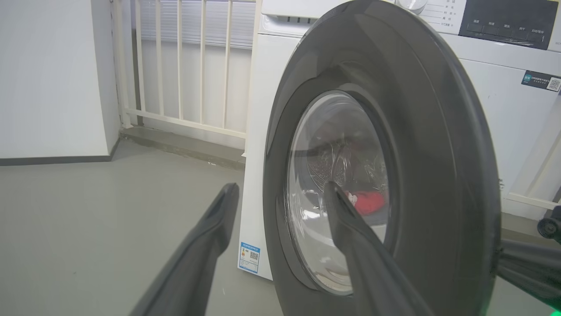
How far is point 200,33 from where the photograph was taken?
1.353 m

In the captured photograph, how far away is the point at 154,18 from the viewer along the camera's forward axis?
4.557ft

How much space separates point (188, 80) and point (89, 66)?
56.6cm

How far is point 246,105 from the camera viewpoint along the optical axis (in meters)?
1.472

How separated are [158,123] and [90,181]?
0.733 m

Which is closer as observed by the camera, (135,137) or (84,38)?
(84,38)

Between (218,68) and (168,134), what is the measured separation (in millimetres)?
728

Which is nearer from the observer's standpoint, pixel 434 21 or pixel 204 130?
pixel 434 21

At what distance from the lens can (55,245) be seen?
2.408 feet

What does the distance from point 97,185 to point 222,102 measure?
0.896 metres

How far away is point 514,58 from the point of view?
13.92 inches

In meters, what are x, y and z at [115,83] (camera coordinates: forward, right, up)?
(1.536, -1.231, 0.642)

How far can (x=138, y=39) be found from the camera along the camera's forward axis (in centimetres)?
145.8

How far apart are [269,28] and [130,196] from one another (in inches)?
42.90

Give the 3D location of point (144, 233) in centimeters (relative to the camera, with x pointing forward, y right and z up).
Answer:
(86.2, -55.9, -26.4)

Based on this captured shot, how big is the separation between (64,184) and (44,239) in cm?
50.7

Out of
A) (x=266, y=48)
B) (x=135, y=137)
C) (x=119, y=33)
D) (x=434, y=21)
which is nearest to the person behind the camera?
(x=434, y=21)

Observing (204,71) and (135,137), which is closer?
(204,71)

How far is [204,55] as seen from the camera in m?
1.405

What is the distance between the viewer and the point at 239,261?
71.2 cm

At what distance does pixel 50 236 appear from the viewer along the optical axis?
2.516 ft

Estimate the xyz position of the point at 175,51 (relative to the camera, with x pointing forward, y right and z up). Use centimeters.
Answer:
(144.5, -73.3, 81.6)

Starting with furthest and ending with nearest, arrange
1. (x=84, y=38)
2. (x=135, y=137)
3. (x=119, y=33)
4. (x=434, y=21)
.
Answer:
(x=135, y=137)
(x=119, y=33)
(x=84, y=38)
(x=434, y=21)
